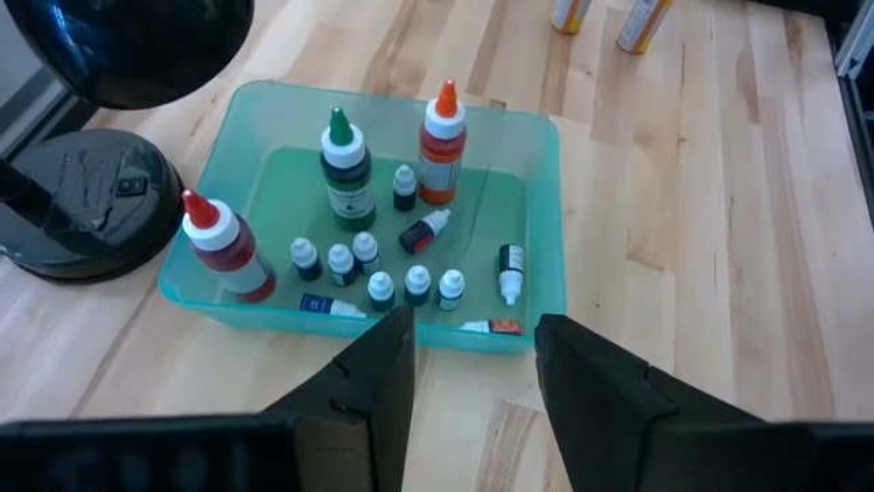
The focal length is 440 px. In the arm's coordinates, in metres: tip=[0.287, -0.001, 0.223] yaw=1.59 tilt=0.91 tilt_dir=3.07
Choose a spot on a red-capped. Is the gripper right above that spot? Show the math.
Red-capped: pixel (220, 246)
Where the gripper would land: (421, 450)
Gap right in the image ≈ -0.125 m
Gap up in the image ≈ 0.095 m
Image right, in the arm's axes = (cos(yaw), sin(yaw)) = (cos(1.59), sin(1.59)) = (-0.019, 1.000)
Image up, in the arm's axes = (-sin(yaw), cos(yaw)) = (-1.000, -0.019)
Move = gap right × image right + gap up × image up = -0.125 × (-0.019, 1.000) + 0.095 × (-1.000, -0.019) = (-0.093, -0.127) m
Target = tip + move = (0.287, -0.001) + (-0.093, -0.127) = (0.194, -0.128) m
Distance to move = √((-0.093)² + (-0.127)²) = 0.157 m
Lined up (within 0.02 m)? 0.157 ≥ 0.02, so no
